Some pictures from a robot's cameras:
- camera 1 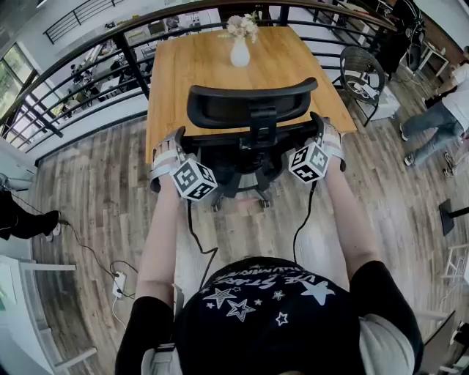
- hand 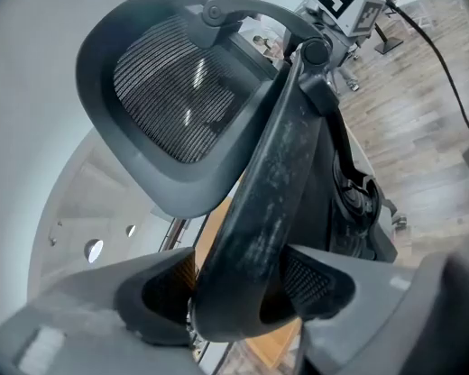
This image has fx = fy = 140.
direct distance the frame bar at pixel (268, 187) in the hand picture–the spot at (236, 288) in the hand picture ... 3.2 in.
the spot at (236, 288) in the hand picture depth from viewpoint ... 3.6 in.
